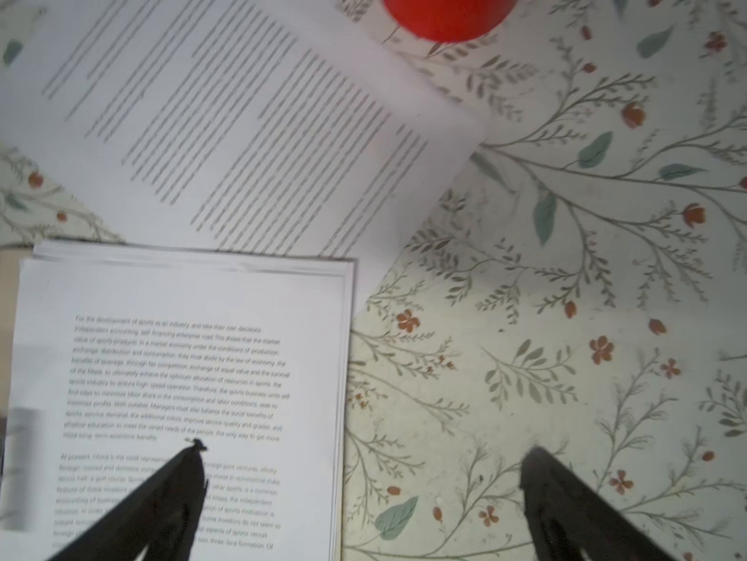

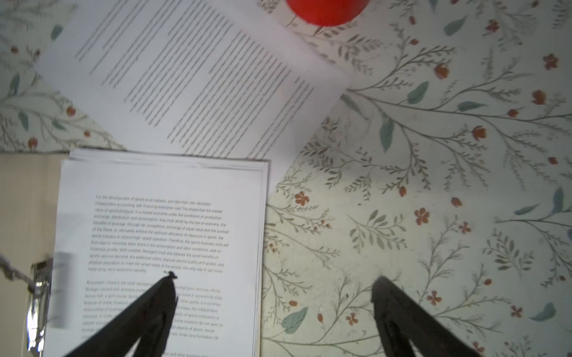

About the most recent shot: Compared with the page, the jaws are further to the right in the image.
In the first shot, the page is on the left.
